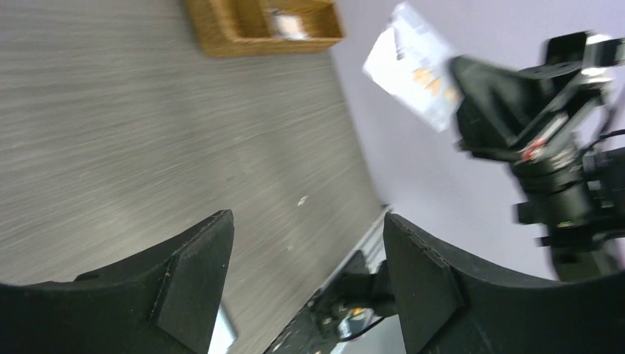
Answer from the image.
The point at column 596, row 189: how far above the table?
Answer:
Roughly 392 millimetres
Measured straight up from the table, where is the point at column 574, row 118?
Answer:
Roughly 385 millimetres
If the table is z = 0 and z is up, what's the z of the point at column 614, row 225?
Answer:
Roughly 399 millimetres
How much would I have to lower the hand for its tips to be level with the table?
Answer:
Roughly 267 millimetres
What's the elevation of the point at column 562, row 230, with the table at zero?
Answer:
Roughly 361 millimetres
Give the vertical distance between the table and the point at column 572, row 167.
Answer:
Roughly 378 millimetres
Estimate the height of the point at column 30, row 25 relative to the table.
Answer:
Roughly 0 millimetres
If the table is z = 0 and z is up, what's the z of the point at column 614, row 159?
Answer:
Roughly 407 millimetres
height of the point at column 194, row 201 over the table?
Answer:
Roughly 0 millimetres
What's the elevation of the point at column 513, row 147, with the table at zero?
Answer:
Roughly 342 millimetres
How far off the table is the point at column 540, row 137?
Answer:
Roughly 360 millimetres
